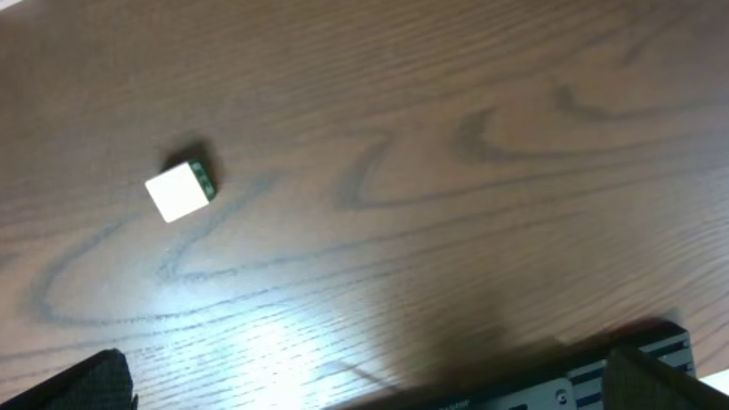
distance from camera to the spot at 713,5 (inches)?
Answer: 13.8 in
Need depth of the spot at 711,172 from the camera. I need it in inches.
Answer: 14.7 in
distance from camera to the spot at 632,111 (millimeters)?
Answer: 357 mm
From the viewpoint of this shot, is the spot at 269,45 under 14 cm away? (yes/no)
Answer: no
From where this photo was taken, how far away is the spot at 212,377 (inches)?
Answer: 14.2 in
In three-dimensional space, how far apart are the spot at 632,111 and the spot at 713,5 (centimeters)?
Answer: 9.3 cm
